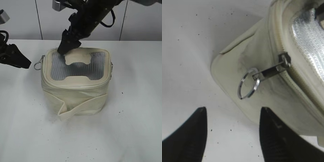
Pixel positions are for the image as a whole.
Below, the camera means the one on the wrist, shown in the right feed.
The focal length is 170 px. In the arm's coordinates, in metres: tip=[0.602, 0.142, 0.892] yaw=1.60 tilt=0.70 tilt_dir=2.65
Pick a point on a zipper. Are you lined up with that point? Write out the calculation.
Zipper: pixel (283, 54)
Spot straight below the gripper: (195, 115)
Error right in the image ≈ 0.036 m
Error up in the image ≈ 0.049 m
Image right, in the arm's axes = (cos(yaw), sin(yaw)) = (cos(1.60), sin(1.60)) = (-0.029, 1.000)
Image up, in the arm's axes = (-sin(yaw), cos(yaw)) = (-1.000, -0.029)
Move = error right × image right + error up × image up = 0.036 × (-0.029, 1.000) + 0.049 × (-1.000, -0.029) = (-0.050, 0.035) m
New position = tip + move = (0.602, 0.142) + (-0.050, 0.035) = (0.552, 0.177) m
Length of the move = √((-0.050)² + 0.035²) = 0.061 m
Lined up (within 0.02 m)? 0.061 ≥ 0.02, so no
